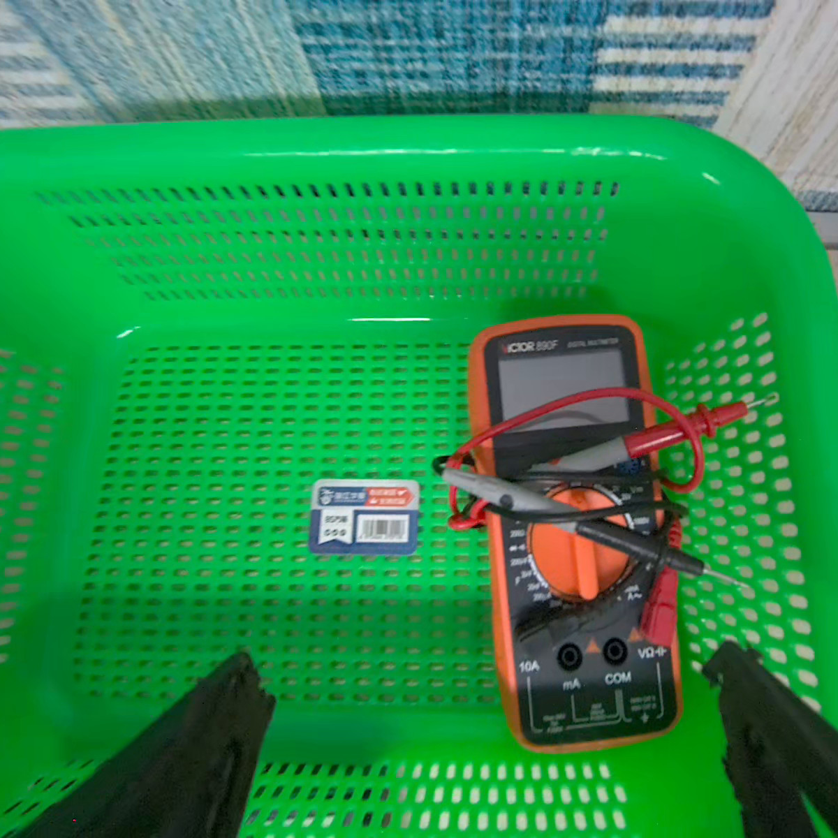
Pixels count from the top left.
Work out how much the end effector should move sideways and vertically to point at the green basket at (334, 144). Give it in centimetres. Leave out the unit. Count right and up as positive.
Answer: -6.1, 9.4
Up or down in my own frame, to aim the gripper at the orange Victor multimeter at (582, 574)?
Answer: down
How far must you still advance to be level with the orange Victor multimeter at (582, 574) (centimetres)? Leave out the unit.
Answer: 8.3
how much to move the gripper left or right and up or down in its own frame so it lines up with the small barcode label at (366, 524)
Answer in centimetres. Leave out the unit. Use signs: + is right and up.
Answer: -6.3, -6.5
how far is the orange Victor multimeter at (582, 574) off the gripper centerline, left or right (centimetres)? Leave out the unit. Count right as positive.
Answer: 3.8
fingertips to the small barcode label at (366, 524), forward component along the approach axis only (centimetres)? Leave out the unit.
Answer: 12.9
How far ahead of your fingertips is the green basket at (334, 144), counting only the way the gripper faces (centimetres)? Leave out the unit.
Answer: 14.4
